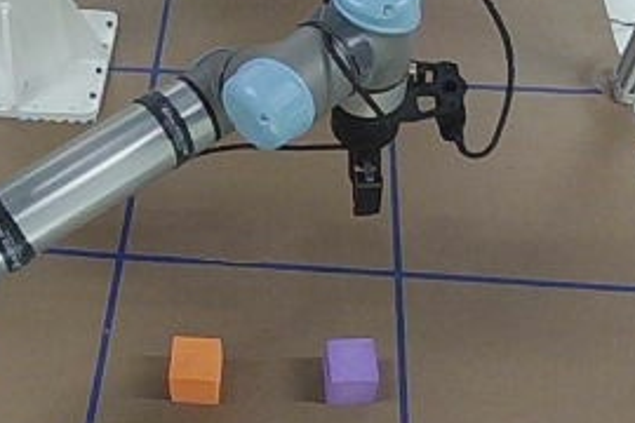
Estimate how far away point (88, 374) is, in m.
1.139
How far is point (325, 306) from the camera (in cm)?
120.1
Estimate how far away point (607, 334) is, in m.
1.179
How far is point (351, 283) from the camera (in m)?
1.223
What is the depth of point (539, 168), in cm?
135.1
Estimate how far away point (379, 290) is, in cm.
122.1
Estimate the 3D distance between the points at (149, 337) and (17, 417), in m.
0.200
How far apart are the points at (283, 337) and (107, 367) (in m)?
0.238
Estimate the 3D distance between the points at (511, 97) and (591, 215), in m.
0.265
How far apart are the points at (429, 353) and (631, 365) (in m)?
0.266
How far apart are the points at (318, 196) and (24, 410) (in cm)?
53.4
